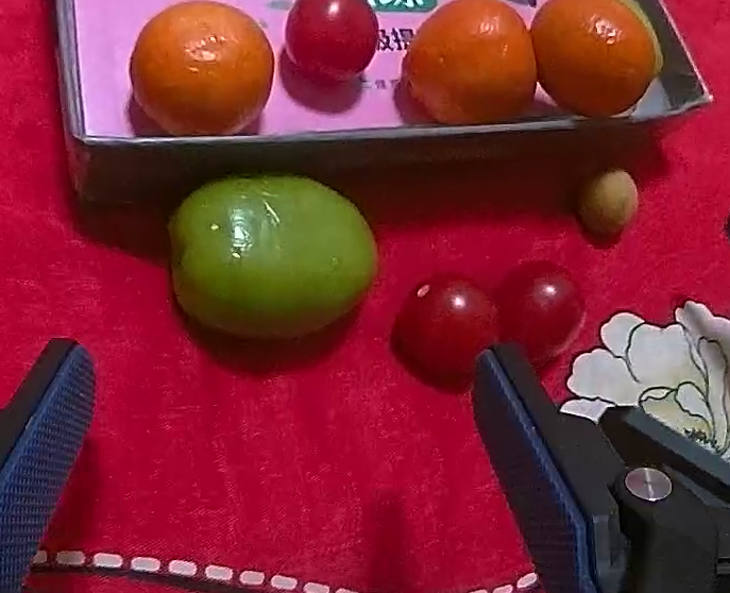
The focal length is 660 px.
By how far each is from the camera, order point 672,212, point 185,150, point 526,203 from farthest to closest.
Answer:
1. point 672,212
2. point 526,203
3. point 185,150

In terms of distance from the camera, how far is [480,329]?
0.183 m

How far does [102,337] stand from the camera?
0.501ft

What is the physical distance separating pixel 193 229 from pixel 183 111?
3.1 centimetres

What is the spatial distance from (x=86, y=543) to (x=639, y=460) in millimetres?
133

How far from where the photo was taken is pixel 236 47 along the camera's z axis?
15.2 centimetres

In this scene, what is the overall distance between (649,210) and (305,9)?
0.152 m

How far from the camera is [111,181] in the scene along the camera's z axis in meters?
0.150

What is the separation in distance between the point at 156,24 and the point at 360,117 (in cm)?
7.1

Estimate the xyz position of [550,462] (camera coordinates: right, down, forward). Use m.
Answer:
(0.027, 0.025, 0.091)

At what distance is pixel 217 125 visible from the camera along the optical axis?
6.17 inches

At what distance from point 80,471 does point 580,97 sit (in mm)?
171

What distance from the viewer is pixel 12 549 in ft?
0.252

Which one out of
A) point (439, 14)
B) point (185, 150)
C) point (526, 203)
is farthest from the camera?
point (526, 203)

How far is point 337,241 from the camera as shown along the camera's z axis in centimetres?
16.0

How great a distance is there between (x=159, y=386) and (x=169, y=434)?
0.012 meters

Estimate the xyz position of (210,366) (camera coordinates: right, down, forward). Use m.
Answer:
(-0.039, 0.018, 0.164)

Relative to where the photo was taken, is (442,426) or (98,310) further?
(442,426)

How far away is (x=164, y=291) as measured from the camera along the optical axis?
0.163m

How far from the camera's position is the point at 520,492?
0.326 ft

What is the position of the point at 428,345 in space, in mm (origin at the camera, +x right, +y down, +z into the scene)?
(18, 14, 181)

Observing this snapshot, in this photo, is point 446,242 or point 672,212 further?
point 672,212

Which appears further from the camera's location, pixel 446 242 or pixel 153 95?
pixel 446 242
